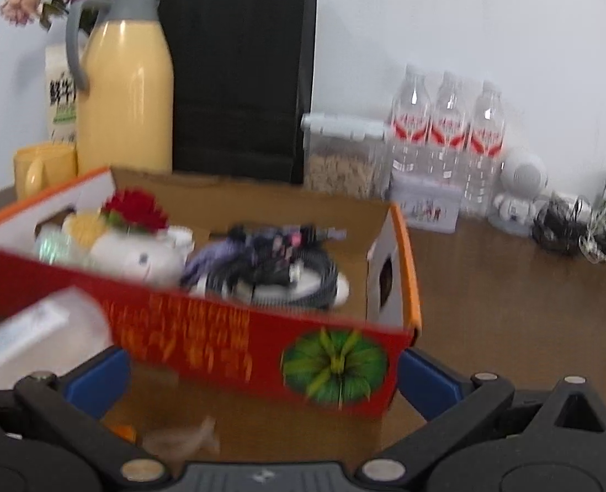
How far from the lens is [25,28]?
69.6 centimetres

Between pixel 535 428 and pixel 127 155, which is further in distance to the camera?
pixel 127 155

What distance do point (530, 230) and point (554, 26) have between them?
1.186 feet

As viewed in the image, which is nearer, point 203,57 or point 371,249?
point 371,249

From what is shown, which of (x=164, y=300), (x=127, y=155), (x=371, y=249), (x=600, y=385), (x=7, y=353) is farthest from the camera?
(x=127, y=155)

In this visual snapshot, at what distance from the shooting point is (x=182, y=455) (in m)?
0.189

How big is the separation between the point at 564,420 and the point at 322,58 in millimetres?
670

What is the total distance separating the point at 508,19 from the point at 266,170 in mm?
487

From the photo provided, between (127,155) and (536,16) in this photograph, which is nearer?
(127,155)

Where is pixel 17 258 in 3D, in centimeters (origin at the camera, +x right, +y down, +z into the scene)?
(-19.0, 0.8, 22.8)

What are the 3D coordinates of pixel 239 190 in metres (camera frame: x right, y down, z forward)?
(-0.067, -0.060, 0.433)

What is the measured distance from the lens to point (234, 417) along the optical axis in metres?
0.226

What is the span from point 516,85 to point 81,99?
0.671m

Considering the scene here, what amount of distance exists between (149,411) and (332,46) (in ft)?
2.017

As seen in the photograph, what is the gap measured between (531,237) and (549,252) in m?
0.057

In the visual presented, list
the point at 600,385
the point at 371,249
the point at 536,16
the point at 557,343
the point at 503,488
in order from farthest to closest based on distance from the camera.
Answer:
the point at 536,16
the point at 371,249
the point at 557,343
the point at 600,385
the point at 503,488

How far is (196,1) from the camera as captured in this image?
1.782 ft

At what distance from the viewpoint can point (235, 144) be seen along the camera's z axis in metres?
0.605

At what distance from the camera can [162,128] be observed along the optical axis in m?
0.524

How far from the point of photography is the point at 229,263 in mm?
285

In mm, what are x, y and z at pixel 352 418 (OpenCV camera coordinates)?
(32, 105, 236)

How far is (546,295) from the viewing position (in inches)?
16.74

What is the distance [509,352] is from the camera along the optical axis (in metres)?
0.317
